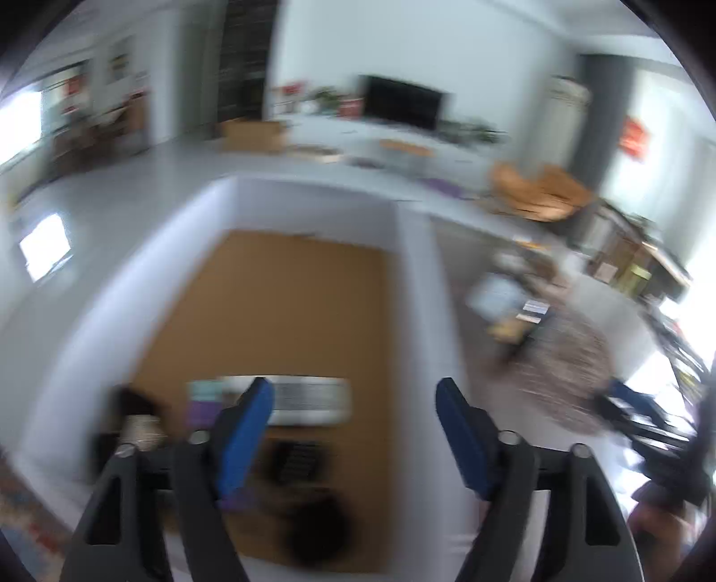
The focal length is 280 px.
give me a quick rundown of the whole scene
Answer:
A black gripper with blue-padded fingers is over a white-sided bin with a brown bottom and a few blurry items in it. Behind it is a bright room with a shiny pale floor, a dark TV on a long white unit, some plants and a brown cardboard box. Clutter sits on the right side, and the whole shot is pretty blurry.
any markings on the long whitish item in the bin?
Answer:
Yes, there are blurry grey markings along its middle, but they're too smeared to read.
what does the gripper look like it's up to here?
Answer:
It looks like it's being used to pick up or sort small items in an open bin, though nothing is clearly held between the fingers.
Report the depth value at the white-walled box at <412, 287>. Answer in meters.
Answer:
Looks like 0.279 metres.
